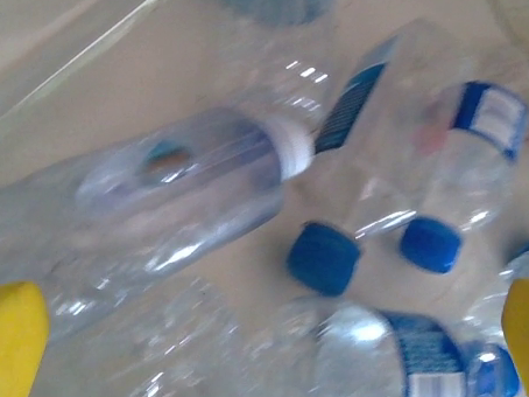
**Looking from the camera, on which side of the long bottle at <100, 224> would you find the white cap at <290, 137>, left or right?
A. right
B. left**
A

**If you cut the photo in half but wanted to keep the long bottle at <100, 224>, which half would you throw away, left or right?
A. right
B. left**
A

